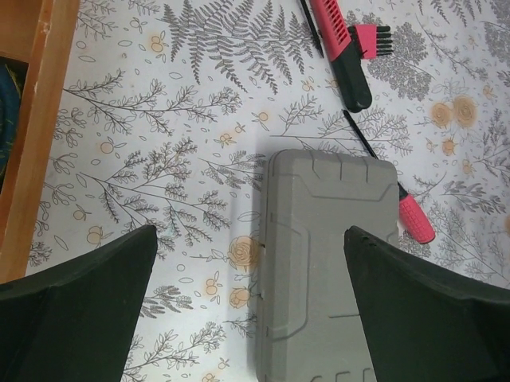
Q1. The pink handle at column 413, row 216 — real length?
A1. Around 5.3 centimeters, longest side.

Q2. What's the distance to the wooden tray from the camera position?
A2. Looks like 18.4 centimeters.

Q3. To pick up the pink handle at column 413, row 216, how wide is it across?
A3. 2.2 centimeters wide.

Q4. Which is closer: the pink handle at column 413, row 216, the grey case?
A4. The grey case sits closer.

